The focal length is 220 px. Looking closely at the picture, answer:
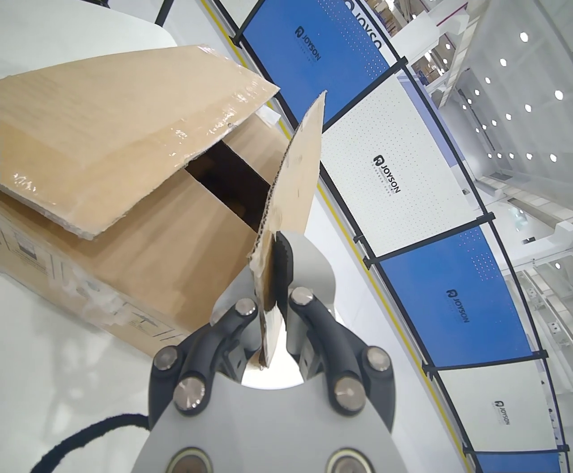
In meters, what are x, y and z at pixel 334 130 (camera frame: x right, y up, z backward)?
(0.572, 1.164, -2.221)

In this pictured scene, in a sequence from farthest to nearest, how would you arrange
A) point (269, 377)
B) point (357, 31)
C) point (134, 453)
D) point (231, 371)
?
point (357, 31), point (269, 377), point (134, 453), point (231, 371)

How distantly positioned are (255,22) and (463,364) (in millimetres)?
4253

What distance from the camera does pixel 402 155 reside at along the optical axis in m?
1.974

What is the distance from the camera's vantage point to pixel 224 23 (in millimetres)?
2264

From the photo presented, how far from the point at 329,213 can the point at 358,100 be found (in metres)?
1.144

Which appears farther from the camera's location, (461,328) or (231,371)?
(461,328)

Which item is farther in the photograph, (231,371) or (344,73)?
(344,73)

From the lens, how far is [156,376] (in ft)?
0.222

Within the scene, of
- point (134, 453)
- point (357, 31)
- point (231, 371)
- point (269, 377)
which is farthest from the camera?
point (357, 31)

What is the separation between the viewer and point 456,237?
75.20 inches

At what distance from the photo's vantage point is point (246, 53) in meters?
2.336

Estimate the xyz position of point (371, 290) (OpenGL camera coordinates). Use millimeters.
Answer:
(950, -515, -2250)

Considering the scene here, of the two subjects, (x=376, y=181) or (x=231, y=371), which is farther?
(x=376, y=181)

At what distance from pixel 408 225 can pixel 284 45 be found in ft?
7.411

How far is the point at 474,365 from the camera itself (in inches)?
83.57

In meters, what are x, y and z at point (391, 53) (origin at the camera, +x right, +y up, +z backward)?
(0.958, 1.612, -1.697)

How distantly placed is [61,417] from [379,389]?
0.966 ft

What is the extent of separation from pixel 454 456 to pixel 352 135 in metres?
3.639

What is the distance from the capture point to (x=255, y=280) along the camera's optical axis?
9.5 centimetres

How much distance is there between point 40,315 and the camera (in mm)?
208

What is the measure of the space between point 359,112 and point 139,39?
2.087m

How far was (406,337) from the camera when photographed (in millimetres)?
2405
